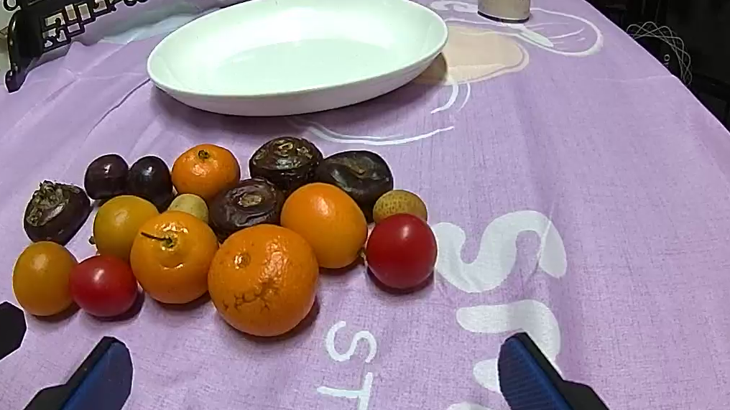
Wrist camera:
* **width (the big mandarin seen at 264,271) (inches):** 1.6
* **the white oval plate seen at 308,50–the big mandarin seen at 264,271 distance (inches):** 11.3
